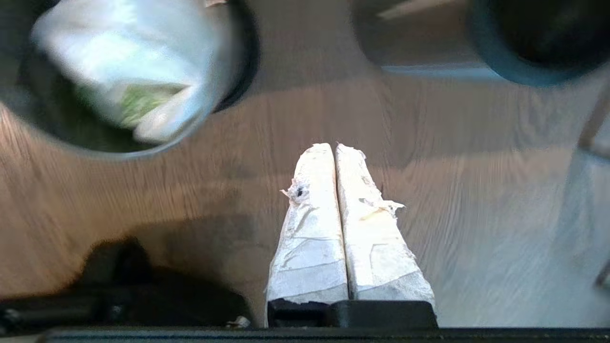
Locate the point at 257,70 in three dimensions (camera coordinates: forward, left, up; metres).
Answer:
(0.542, 0.083, 0.182)

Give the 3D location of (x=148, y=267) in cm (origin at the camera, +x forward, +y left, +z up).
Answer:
(63.2, 32.0, -19.1)

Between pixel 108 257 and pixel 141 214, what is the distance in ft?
0.310

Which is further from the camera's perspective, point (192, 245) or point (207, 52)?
point (192, 245)

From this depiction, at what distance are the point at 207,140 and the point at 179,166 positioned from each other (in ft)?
0.239

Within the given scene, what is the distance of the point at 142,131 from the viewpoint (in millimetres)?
285

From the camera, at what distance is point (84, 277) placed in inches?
20.28

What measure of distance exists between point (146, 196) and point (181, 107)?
39.6 centimetres

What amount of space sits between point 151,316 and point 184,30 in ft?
1.373

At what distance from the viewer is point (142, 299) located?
0.471m

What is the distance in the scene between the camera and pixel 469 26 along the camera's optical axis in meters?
0.265

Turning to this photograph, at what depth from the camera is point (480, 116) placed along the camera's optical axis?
622mm

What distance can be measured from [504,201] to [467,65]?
0.534 metres

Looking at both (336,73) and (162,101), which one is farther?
(336,73)

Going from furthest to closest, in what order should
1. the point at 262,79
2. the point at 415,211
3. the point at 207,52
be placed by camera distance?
1. the point at 415,211
2. the point at 262,79
3. the point at 207,52

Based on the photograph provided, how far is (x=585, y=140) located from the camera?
0.685 metres

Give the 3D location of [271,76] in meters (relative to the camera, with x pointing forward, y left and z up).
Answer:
(0.547, 0.060, 0.173)

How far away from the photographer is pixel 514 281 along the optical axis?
0.797 meters

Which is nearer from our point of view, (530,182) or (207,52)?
(207,52)

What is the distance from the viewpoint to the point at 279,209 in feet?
2.087

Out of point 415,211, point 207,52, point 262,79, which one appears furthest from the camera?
point 415,211

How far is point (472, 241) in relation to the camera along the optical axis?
73.3cm

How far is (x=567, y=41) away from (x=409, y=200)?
41.4 centimetres
